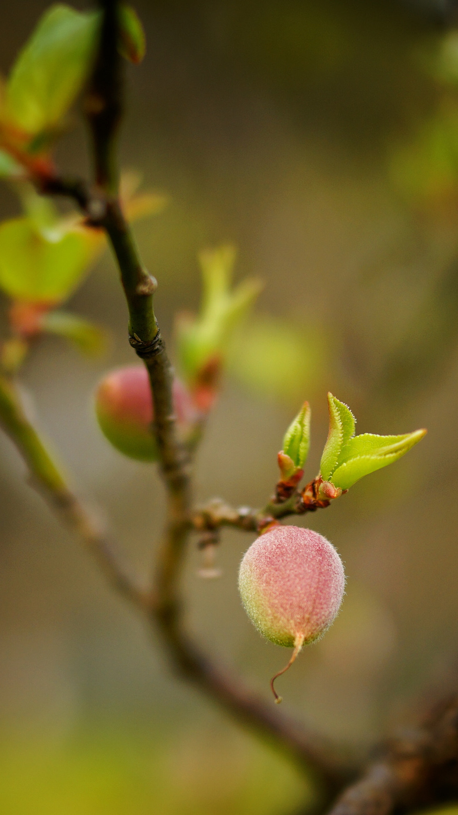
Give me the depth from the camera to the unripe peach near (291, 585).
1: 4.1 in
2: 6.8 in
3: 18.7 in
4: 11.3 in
1: 4.1 in
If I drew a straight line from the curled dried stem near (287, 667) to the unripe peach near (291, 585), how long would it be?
0.5 in.
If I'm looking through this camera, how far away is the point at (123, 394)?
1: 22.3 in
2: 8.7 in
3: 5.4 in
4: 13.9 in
3: 5.4 in
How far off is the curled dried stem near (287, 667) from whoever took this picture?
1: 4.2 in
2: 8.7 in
1: 4.2 in
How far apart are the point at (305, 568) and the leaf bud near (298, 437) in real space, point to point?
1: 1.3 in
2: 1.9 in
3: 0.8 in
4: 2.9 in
3: 0.8 in
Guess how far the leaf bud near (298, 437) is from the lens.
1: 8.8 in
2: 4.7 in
2: 4.7 in
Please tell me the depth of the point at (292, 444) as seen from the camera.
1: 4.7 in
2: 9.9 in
1: 4.7 in
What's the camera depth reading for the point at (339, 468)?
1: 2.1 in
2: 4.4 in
2: 4.4 in
